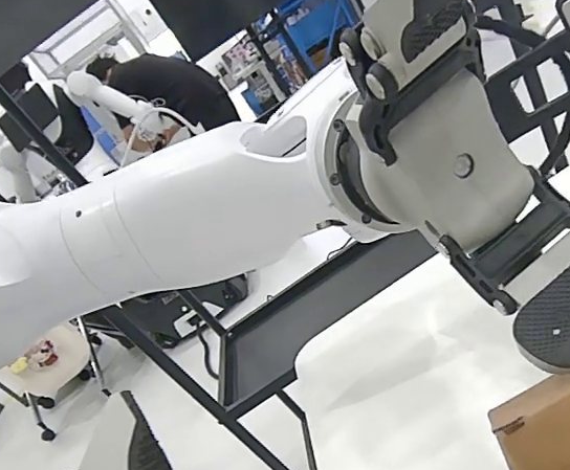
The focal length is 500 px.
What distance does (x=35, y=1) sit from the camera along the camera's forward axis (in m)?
0.784

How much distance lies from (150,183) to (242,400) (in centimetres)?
57.0

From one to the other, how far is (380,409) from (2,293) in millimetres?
260

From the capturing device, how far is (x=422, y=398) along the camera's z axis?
34.7 cm

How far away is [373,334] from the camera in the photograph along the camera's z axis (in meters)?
0.449

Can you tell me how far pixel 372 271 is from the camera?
36.88 inches

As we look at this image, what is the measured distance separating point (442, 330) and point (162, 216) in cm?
22.3

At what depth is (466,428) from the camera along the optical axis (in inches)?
11.85

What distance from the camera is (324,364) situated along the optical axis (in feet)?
1.486

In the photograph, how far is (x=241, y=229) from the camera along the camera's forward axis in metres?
0.326

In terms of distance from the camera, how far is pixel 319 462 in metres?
0.358

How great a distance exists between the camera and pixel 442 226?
0.191 m

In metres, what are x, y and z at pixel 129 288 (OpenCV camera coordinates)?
(-0.103, 0.040, 0.368)

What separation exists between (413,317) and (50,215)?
27.5cm

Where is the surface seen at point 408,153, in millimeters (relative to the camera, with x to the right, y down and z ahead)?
(42, -28, 184)

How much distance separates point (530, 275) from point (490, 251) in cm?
1.9

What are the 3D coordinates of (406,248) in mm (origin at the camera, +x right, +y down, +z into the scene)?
(214, 30, 932)
